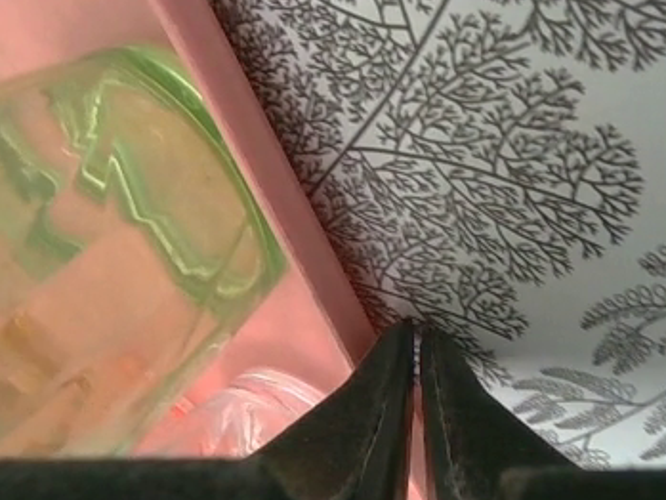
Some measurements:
### Estimate the camera's range to the spot at (588, 39). A rough figure will do. Say it as you would aloud.
four inches

### Is the spot at (657, 29) nearer the camera than the spot at (485, 84), or is it the reverse?
the spot at (657, 29)

### At what distance from the camera does the spot at (657, 436) appear? A rough figure will do. Say it as you would aloud.
five inches

